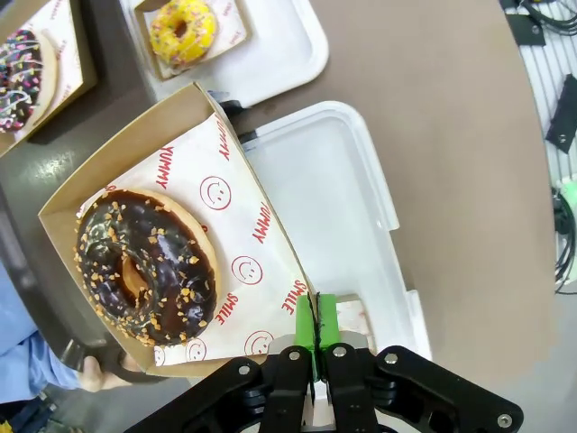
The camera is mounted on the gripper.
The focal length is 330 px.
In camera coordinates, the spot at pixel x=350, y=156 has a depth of 406 millimeters.
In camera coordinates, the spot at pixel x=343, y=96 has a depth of 389 millimeters.
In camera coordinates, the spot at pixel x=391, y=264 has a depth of 455 millimeters.
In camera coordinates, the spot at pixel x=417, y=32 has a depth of 358 millimeters.
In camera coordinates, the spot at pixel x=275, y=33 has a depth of 354 millimeters.
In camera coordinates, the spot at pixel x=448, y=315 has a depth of 484 millimeters.
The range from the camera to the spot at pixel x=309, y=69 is 367 millimeters.
